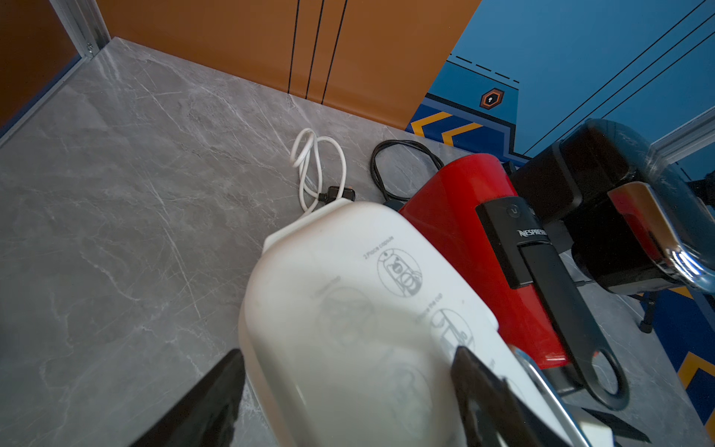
To be in line with the red coffee machine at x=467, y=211, the fingertips should slide 11.3 centimeters right.
Moving straight along its axis, the tool tip reaches the level of the red coffee machine after 15.4 centimeters.
